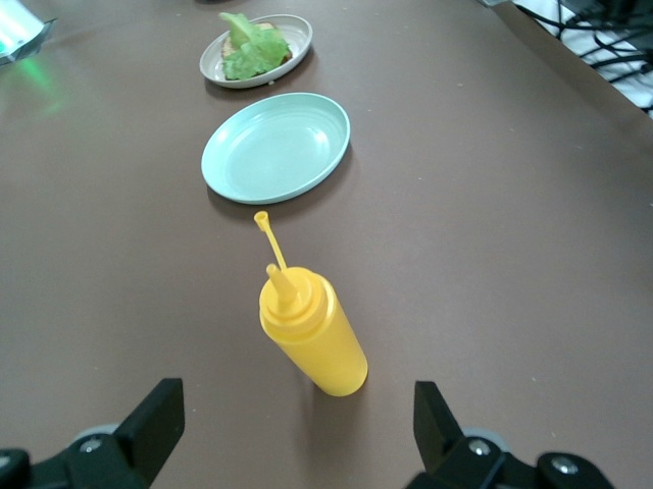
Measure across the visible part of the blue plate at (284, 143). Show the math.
Real size ≈ 19.7 cm
Edges: (204, 176), (349, 121)
Size in pixels = √((349 - 204)² + (176 - 121)²) = 155 px
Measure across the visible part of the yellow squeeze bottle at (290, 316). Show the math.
Real size ≈ 4.7 cm
Edges: (269, 335), (328, 282)
Size in pixels = √((328 - 269)² + (335 - 282)²) = 79 px
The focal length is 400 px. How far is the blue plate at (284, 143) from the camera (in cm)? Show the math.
Depth = focal length · real size / size in pixels = 400 · 19.7 / 155 = 50.8 cm
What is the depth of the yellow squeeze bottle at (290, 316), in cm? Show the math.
Depth = focal length · real size / size in pixels = 400 · 4.7 / 79 = 23.8 cm
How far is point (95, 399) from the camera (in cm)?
38.5
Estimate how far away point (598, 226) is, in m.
0.371
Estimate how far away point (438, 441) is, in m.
0.117
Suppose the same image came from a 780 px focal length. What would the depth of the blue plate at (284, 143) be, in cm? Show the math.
Depth = focal length · real size / size in pixels = 780 · 19.7 / 155 = 99.1 cm
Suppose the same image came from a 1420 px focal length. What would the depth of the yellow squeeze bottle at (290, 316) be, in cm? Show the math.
Depth = focal length · real size / size in pixels = 1420 · 4.7 / 79 = 84.5 cm
